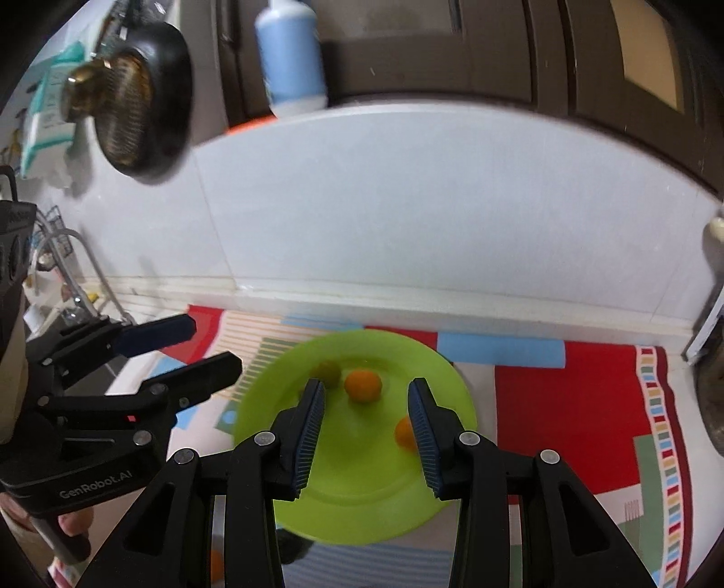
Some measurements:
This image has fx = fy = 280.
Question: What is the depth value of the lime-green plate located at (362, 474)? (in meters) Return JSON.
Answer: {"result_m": 0.204}

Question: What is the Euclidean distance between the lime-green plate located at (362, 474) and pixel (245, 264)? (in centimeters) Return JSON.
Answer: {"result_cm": 28.2}

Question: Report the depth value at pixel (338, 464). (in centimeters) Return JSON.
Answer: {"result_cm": 21.3}

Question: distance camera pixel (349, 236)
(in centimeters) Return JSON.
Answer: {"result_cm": 27.8}

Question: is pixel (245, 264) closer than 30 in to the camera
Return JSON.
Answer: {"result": true}

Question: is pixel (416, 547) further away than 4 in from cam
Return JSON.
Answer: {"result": true}

